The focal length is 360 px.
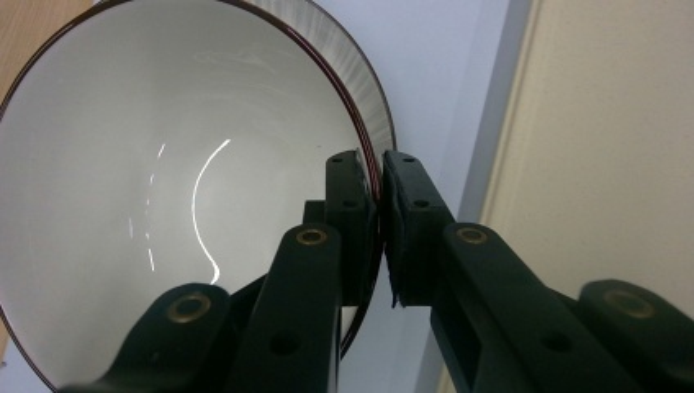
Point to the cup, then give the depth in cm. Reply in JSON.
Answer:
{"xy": [166, 187], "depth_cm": 17.5}

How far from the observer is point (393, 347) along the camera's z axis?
0.179 meters

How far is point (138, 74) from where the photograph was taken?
142 mm

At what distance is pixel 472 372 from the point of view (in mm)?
65

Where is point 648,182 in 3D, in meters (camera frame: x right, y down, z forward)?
(0.144, -0.006, 0.167)

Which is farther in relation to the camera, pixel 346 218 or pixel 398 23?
pixel 398 23

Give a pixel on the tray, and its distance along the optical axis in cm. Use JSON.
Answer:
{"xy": [608, 164], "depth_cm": 16.9}

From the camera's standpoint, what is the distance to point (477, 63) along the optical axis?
0.179 m

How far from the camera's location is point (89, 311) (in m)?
0.157

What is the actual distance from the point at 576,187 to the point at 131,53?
0.203 m

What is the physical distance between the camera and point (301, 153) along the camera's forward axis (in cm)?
16.4

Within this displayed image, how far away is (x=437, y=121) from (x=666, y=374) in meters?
0.145

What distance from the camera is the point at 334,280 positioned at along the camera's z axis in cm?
6.4

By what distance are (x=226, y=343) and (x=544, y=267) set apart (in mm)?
162

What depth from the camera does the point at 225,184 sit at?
17.5 cm

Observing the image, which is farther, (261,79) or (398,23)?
(398,23)

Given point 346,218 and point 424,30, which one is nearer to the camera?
point 346,218

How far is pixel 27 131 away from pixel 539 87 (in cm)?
22.3

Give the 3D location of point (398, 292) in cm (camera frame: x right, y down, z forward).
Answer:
(1.3, 2.4, 8.6)
